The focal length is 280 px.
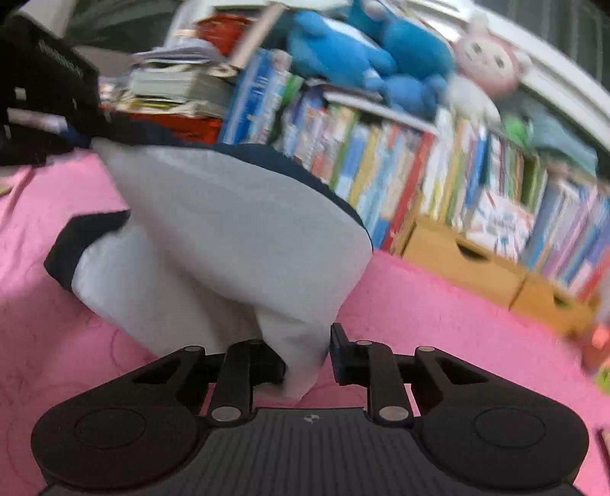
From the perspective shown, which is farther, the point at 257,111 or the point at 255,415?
the point at 257,111

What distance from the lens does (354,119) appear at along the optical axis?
441mm

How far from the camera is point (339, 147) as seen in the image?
46.5 centimetres

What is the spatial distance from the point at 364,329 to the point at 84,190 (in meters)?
0.46

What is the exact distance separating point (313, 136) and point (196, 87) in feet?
0.73

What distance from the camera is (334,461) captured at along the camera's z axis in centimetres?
4.2

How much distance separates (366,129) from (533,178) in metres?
0.34

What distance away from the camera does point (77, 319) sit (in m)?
0.16

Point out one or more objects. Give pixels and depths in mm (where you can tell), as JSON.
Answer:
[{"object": "garment", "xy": [236, 229]}, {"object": "pink cloth", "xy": [439, 305], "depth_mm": 364}]

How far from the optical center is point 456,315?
354 mm

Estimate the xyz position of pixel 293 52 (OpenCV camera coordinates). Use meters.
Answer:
(-0.031, -0.377, 0.406)

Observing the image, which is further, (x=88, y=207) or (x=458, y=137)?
(x=458, y=137)

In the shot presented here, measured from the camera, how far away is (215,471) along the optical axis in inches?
1.49

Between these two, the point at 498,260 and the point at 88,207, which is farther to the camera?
the point at 498,260

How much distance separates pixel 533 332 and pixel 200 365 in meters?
0.53

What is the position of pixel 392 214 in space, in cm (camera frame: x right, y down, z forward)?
(13.9, -8.6, 47.0)

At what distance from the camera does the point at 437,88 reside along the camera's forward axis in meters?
0.38

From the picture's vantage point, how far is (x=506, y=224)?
399 millimetres
